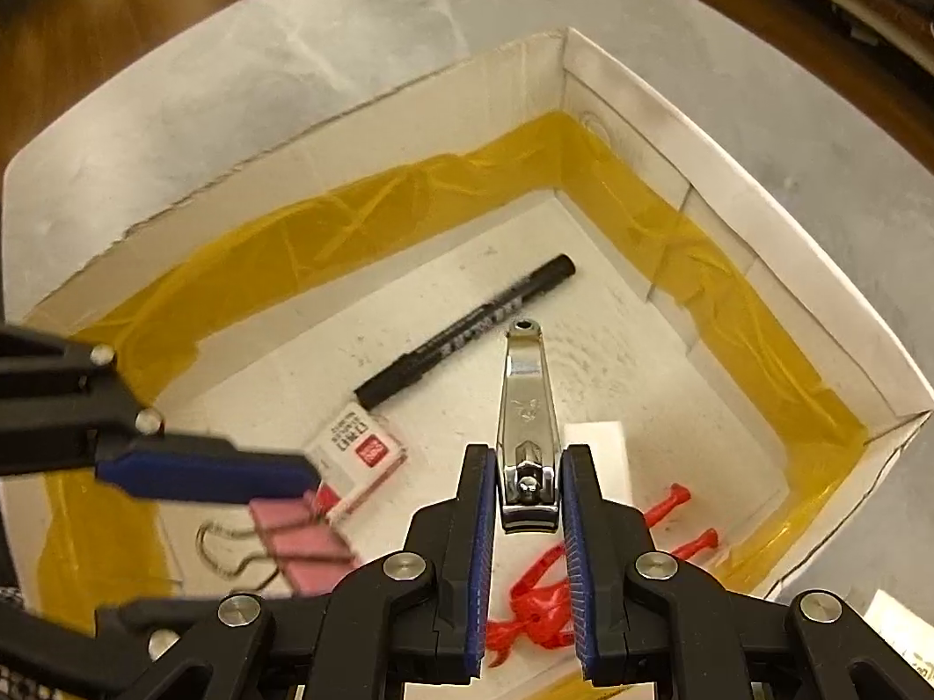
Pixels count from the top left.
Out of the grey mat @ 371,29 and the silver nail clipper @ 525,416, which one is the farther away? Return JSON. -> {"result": "grey mat"}
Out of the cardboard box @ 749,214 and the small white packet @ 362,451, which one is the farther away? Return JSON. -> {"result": "small white packet"}
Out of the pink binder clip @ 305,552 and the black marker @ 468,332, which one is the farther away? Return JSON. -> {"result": "black marker"}
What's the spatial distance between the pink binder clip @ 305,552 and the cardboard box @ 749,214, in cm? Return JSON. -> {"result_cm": 18.2}
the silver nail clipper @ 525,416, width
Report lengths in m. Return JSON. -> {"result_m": 0.014}
